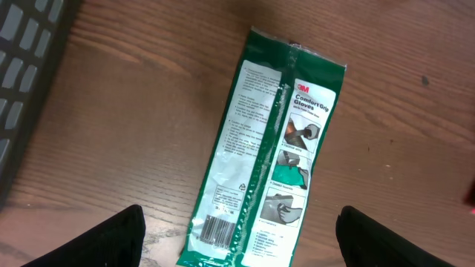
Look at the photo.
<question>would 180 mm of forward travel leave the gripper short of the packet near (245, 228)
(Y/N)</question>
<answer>N</answer>
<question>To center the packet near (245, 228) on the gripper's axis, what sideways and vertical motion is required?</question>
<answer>7 mm to the right, then 156 mm down</answer>
